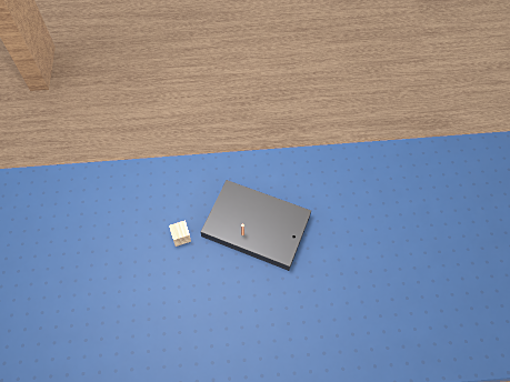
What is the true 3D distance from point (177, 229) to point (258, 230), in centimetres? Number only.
16

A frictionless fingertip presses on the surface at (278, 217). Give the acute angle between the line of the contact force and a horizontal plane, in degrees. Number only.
90

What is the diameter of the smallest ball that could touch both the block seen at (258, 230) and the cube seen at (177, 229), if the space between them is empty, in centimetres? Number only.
2

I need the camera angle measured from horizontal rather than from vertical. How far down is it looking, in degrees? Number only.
62

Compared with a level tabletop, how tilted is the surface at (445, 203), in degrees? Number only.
0

